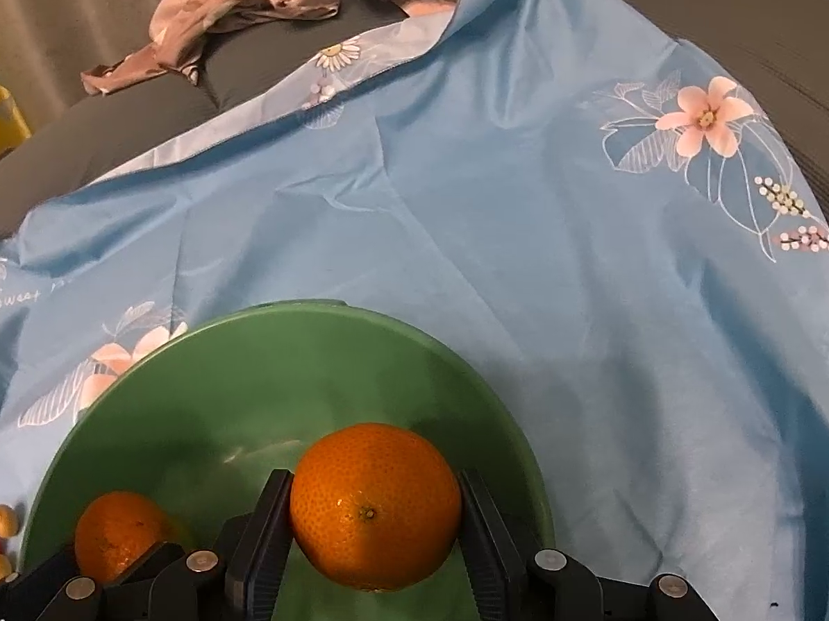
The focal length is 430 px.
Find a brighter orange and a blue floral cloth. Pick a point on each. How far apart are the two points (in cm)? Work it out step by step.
Brighter orange: pixel (376, 493), depth ≈ 9.4 cm
Blue floral cloth: pixel (530, 177), depth ≈ 34.8 cm
Gap in the image plane ≈ 25.0 cm
Depth gap = 34.8 − 9.4 = 25.4 cm
Straight-line distance = √(gap in the image plane² + depth gap²) = √(25.0² + 25.4²) = 35.6 cm
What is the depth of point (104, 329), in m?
0.340
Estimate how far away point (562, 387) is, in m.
0.210
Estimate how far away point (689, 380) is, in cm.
19.1
